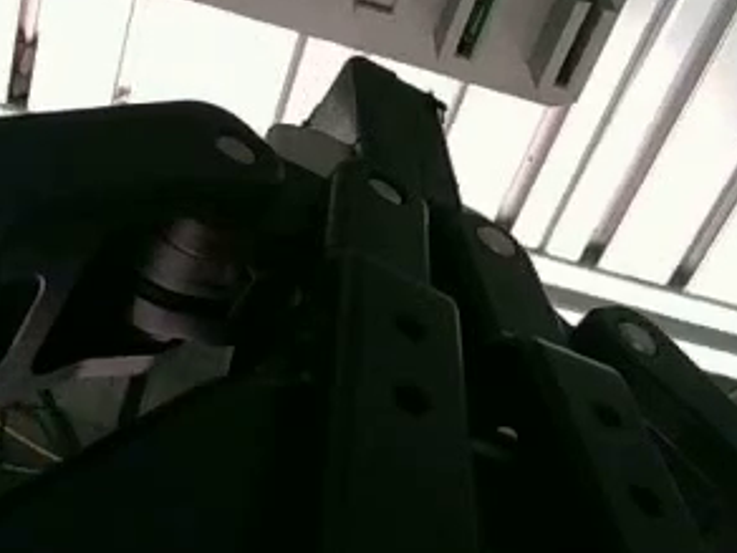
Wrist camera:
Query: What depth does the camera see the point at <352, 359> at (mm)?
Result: 89 millimeters.
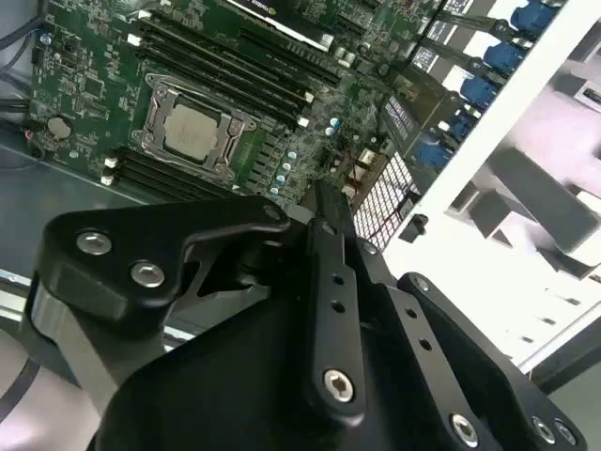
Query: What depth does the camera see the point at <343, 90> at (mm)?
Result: 320 millimeters.
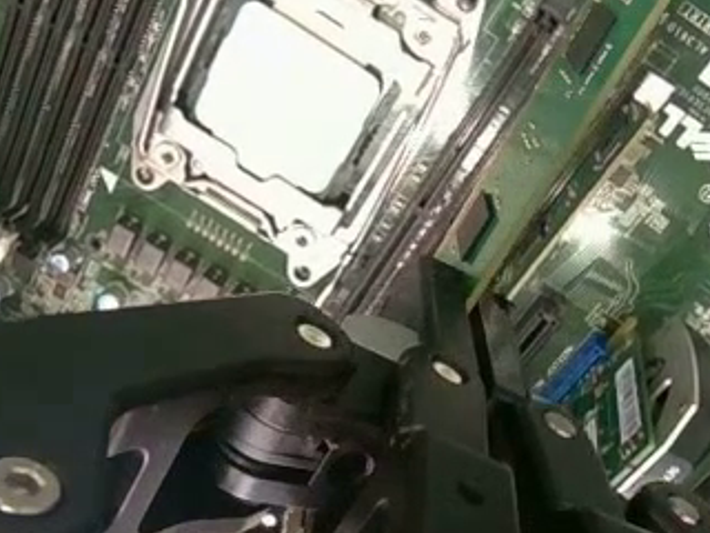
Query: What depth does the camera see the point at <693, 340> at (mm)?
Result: 216 millimeters.
